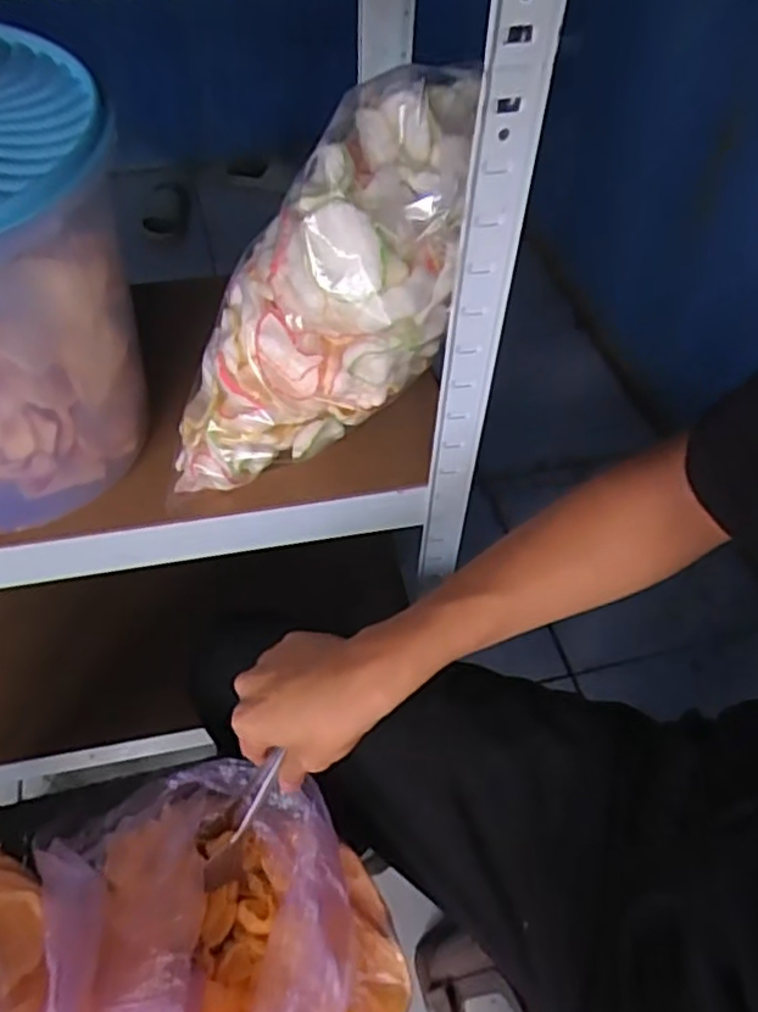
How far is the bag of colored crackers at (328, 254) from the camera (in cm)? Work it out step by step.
Opposite edges: (404, 66), (260, 474)
Physical size ≈ 28.3 cm
Size in the image = √((404 − 260)² + (474 − 66)²) = 433 px
Focal length ≈ 740 px
Distance = focal length × physical size / size in the image = 740 × 28.3 / 433 = 48.4 cm
